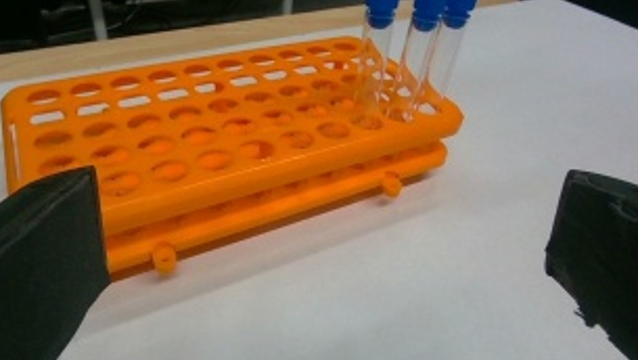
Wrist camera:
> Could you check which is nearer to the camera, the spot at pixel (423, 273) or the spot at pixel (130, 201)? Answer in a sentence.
Comparing how far the spot at pixel (423, 273) and the spot at pixel (130, 201) are from the camera, the nearer is the spot at pixel (130, 201).
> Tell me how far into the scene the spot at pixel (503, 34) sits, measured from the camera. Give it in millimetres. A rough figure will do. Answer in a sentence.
Along the camera's viewing axis, the spot at pixel (503, 34) is 516 millimeters out.
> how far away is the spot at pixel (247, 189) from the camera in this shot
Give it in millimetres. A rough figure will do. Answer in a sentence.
Relative to the camera, the spot at pixel (247, 189) sits at a depth of 218 millimeters.
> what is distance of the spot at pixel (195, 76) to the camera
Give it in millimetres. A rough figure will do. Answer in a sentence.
From the viewpoint of this photo, the spot at pixel (195, 76) is 288 millimeters away.
